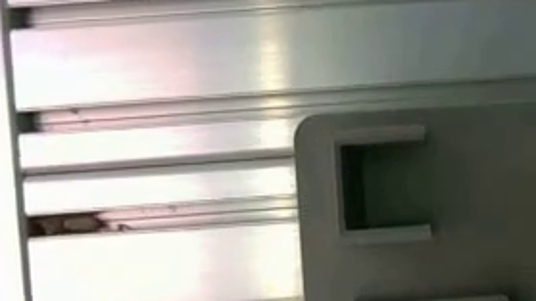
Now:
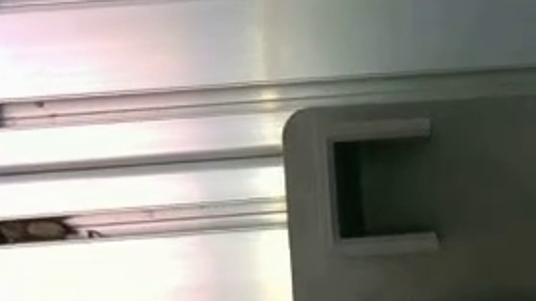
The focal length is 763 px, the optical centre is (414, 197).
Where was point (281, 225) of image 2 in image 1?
[292, 219]
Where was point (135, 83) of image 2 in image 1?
[161, 92]
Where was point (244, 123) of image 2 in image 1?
[259, 128]
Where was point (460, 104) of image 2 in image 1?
[452, 111]
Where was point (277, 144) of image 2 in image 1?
[289, 147]
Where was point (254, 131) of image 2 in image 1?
[268, 135]
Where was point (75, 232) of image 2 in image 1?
[107, 226]
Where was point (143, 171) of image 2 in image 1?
[168, 171]
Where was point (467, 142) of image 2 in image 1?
[459, 145]
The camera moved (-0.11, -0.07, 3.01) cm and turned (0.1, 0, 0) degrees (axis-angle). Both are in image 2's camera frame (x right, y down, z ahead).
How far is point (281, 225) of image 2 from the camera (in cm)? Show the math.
Same point in image 1: (292, 219)
Lens distortion: small
Corrected for the turn = (292, 219) rotated by (-0.1, 0, 0) degrees = (292, 220)
Disparity in x = 292 − 281 = 11 px
Pixels from centre = 292 − 414 = -122 px
Depth = (focal length × move right − pixels from centre × move ahead) ÷ disparity = (763 × (-0.11) − (-122) × 3.01) ÷ 11 = (-83.93 − (-367.22)) ÷ 11 = 283.29 ÷ 11 = 25.8 cm
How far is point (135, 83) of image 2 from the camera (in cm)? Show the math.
Same point in image 1: (161, 92)
Lens distortion: small
Corrected for the turn = (161, 92) rotated by (-0.1, 0, 0) degrees = (161, 93)
Disparity in x = 161 − 135 = 26 px
Pixels from centre = 161 − 414 = -253 px
Depth = (focal length × move right − pixels from centre × move ahead) ÷ disparity = (763 × (-0.11) − (-253) × 3.01) ÷ 26 = (-83.93 − (-761.53)) ÷ 26 = 677.6 ÷ 26 = 26.1 cm
